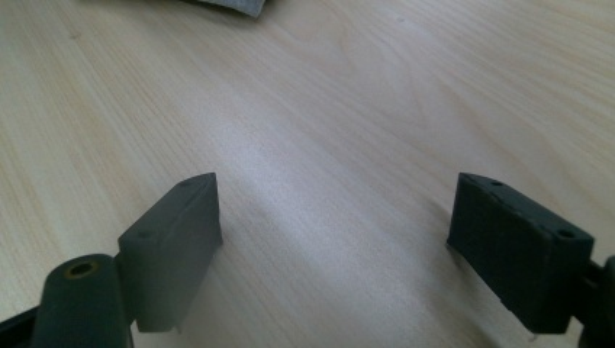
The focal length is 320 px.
Operator: What depth would a depth sensor at the camera report for the light wooden tabletop at (327,109)?
a) 8.6 inches b) 5.1 inches
Robot: b) 5.1 inches
Operator: The spot at pixel (208,306) closer than the spot at pixel (324,121)?
a) No b) Yes
Robot: b) Yes
Operator: The spot at pixel (79,113) — depth?
a) 5.1 inches b) 11.1 inches
Robot: a) 5.1 inches
Operator: Give me the depth of the spot at pixel (63,109).
a) 10.7 inches b) 5.2 inches
Robot: b) 5.2 inches
Operator: Can you measure the spot at pixel (79,113) to the spot at pixel (373,279)?
a) 5.2 inches b) 10.4 inches
Robot: a) 5.2 inches
